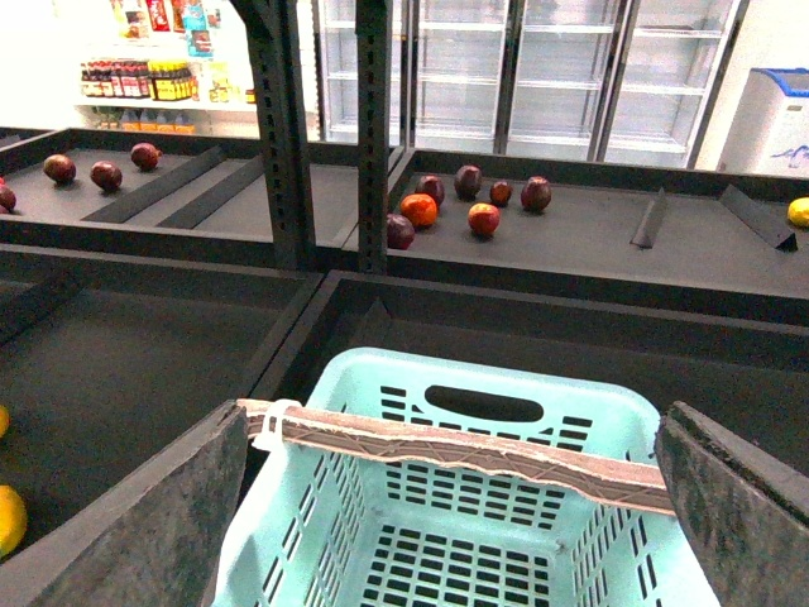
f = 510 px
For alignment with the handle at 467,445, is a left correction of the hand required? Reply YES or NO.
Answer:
NO.
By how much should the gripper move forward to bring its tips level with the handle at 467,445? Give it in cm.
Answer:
9.3 cm.
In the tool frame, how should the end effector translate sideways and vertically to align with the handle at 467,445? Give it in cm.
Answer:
2.0 cm right, 10.2 cm down.
